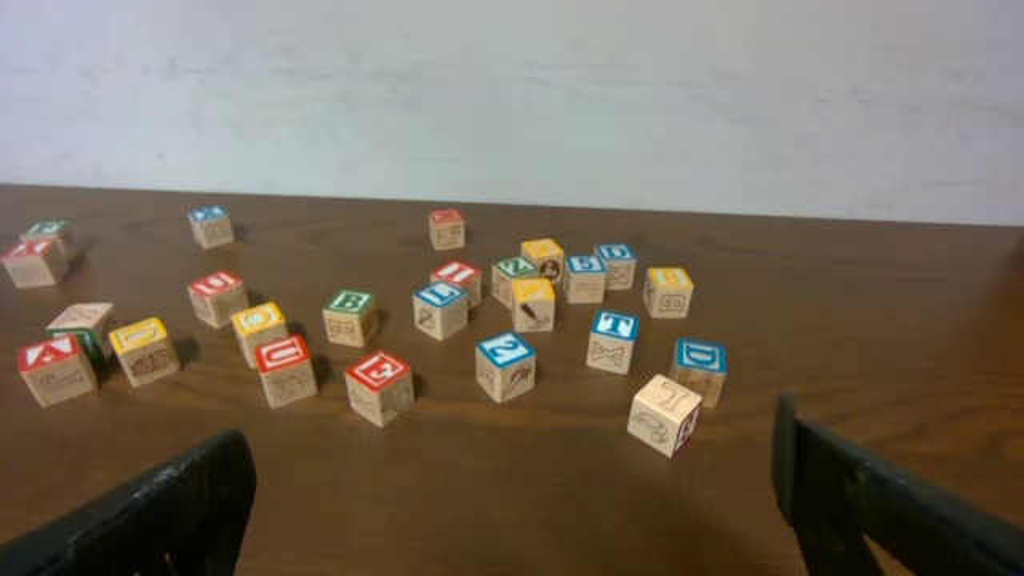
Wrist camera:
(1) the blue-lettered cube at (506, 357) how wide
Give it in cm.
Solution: 4.1
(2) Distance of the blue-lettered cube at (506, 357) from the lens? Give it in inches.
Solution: 13.0
